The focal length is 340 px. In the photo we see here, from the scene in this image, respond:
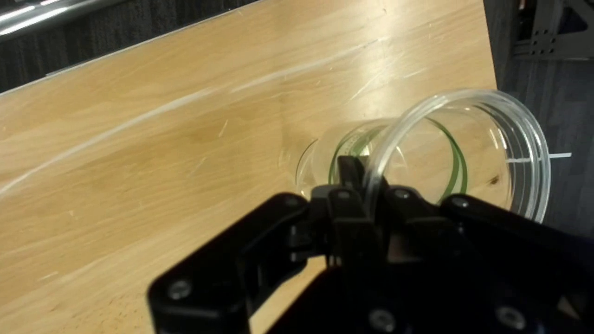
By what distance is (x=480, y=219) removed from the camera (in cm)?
11.2

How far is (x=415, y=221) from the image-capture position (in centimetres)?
10.4

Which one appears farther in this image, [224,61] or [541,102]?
[541,102]

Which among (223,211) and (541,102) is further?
(541,102)

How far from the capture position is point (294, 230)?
0.117 m

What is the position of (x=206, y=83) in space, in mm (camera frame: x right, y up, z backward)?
(-90, 84, -337)

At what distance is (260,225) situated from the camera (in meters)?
0.107

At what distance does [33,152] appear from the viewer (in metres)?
0.304

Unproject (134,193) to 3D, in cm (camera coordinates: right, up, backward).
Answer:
(-15.9, -2.5, -33.2)

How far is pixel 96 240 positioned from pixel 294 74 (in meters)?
0.256

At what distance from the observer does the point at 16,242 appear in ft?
1.023

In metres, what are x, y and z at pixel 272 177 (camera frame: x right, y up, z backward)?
(-0.028, -0.010, -0.369)

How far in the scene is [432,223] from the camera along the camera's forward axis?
102 mm

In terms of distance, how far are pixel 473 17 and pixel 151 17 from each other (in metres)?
0.372

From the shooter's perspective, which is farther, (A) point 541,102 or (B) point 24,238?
(A) point 541,102

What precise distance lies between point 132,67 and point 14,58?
0.347 ft

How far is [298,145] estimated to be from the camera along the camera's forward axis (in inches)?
14.73

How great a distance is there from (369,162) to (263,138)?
22.6 cm

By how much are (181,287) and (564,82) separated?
7.101ft

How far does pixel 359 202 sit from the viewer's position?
0.400 feet

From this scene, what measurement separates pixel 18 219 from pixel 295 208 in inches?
12.56
